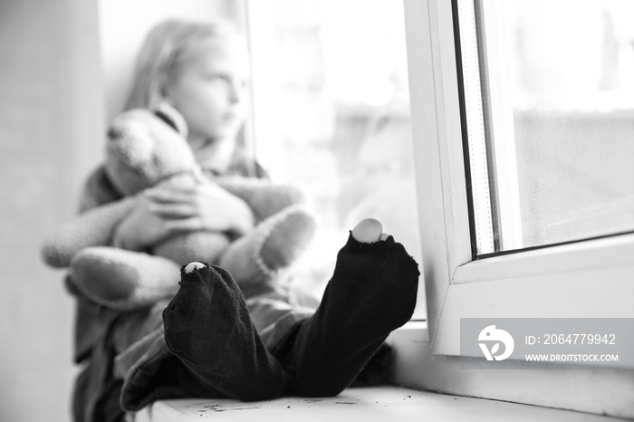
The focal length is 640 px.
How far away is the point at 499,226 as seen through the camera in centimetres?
58

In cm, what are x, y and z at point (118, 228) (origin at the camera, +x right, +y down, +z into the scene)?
(-30, 3, 95)

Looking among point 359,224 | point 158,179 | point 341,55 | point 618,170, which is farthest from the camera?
point 341,55

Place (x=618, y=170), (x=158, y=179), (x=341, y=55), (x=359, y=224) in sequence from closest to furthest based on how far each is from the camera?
(x=618, y=170) → (x=359, y=224) → (x=158, y=179) → (x=341, y=55)

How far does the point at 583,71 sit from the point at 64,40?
1.30 m

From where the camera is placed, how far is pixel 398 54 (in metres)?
1.20

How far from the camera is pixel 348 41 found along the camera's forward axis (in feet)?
4.29

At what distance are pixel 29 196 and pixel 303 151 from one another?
2.15 feet

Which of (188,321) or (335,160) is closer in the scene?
(188,321)

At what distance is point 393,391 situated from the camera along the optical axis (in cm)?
68

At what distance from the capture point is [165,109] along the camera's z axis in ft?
3.27

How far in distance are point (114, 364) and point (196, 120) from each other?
0.43 meters

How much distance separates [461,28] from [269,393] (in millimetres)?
395

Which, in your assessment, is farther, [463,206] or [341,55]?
[341,55]

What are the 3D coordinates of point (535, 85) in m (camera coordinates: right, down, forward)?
(0.19, -0.11, 0.54)

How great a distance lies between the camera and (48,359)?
56.8 inches

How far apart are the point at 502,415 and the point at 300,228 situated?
1.24 feet

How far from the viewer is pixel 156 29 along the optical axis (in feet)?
3.88

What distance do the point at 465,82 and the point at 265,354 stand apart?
32 centimetres

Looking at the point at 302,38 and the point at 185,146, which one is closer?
the point at 185,146

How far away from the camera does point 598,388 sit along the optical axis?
0.46 m

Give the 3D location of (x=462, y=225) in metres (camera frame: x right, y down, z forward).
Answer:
(0.14, 0.01, 0.60)

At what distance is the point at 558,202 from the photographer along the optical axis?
0.51m
